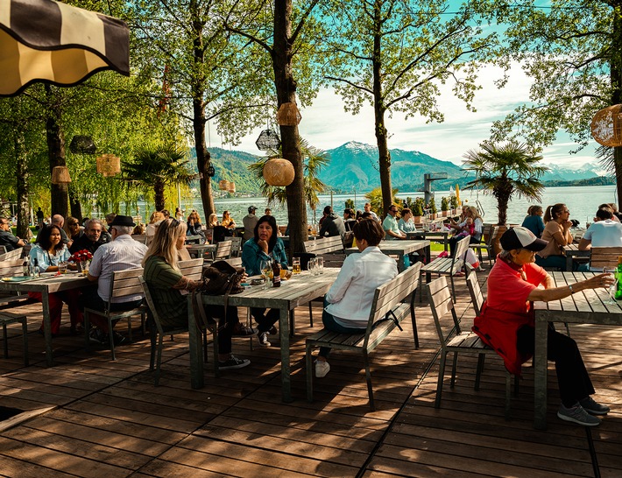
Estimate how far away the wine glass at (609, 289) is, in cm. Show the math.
Edges: (610, 269), (609, 305)
True size ≈ 25.3 cm
Size in pixels = √((610 - 609)² + (305 - 269)²) = 36 px
Focal length ≈ 500 px
Distance = focal length × true size / size in pixels = 500 × 25.3 / 36 = 351.4 cm
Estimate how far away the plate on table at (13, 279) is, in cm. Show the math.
Edges: (0, 279), (31, 278)
True size ≈ 32.5 cm
Size in pixels = √((31 - 0)² + (279 - 278)²) = 31 px
Distance = focal length × true size / size in pixels = 500 × 32.5 / 31 = 524.2 cm
